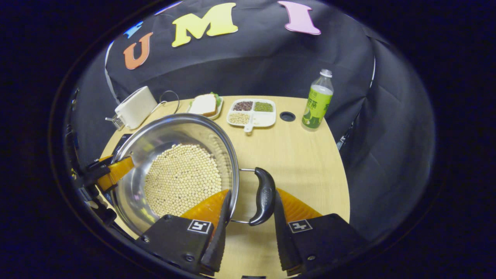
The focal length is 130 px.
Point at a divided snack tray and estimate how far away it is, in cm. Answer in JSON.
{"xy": [262, 118], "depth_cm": 39.4}
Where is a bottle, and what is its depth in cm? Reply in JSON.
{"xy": [321, 93], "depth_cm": 24.7}
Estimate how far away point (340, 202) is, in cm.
20.1
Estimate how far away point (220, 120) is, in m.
0.43
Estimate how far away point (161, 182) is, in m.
0.19
